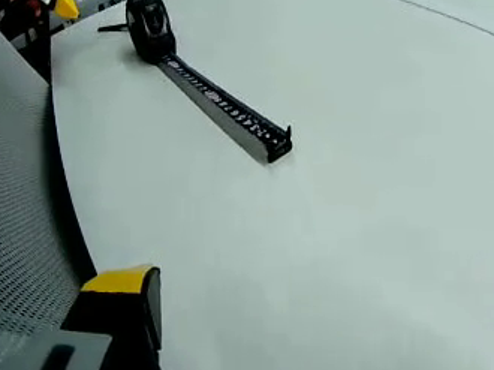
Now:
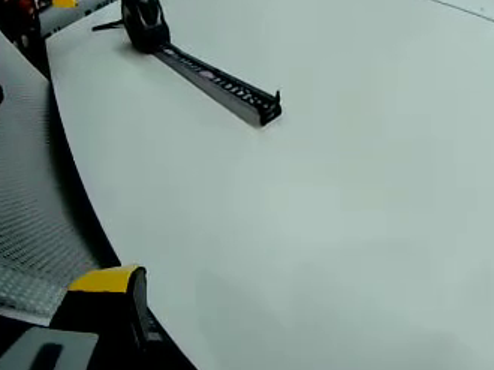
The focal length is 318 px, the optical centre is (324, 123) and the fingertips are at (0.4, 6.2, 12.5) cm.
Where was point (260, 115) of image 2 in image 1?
[269, 151]
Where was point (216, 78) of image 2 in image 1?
[222, 102]
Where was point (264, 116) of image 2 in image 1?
[272, 152]
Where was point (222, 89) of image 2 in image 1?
[227, 115]
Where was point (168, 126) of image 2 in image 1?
[167, 153]
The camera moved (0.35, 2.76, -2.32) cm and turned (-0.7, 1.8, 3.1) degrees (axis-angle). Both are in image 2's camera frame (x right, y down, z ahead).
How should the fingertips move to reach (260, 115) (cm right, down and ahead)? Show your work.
Match in image 1: (269, 151)
Lens distortion: small
With the camera's turn undone = (269, 151) rotated by (0.7, -1.8, -3.1) degrees = (260, 150)
Disparity in y = 150 - 115 = 35 px
Pixels from centre = 150 - 123 = 27 px
Depth = (focal length · move down - pixels from centre · move ahead) / disparity = (318 · 2.76 - 27 · (-2.32)) / 35 = (877.68 - (-62.64)) / 35 = 940.32 / 35 = 26.9 cm
Right of the camera = (x - centre x) · depth / focal length = (260 - 324) · 26.9 / 318 = -5.4 cm
Down from the camera = (y - centre y) · depth / focal length = (115 - 123) · 26.9 / 318 = -0.7 cm
From the fingertips = (right, down, depth) - fingertips = (-5.4, -0.7, 26.9) - (0.4, 6.2, 12.5) = (-5.8, -6.9, 14.4) cm
Between the fingers? no
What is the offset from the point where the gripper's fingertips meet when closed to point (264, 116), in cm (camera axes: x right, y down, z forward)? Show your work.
Match in image 1: (272, 152)
Lens distortion: small
With the camera's turn undone = (272, 152) rotated by (0.7, -1.8, -3.1) degrees = (263, 151)
Disparity in y = 151 - 116 = 35 px
Pixels from centre = 151 - 123 = 28 px
Depth = (focal length · move down - pixels from centre · move ahead) / disparity = (318 · 2.76 - 28 · (-2.32)) / 35 = (877.68 - (-64.96)) / 35 = 942.64 / 35 = 26.9 cm
Right of the camera ≈ -5.2 cm
Down from the camera ≈ -0.7 cm
From the fingertips = (right, down, depth) - fingertips = (-5.2, -0.7, 26.9) - (0.4, 6.2, 12.5) = (-5.6, -6.9, 14.4) cm
Between the fingers? no
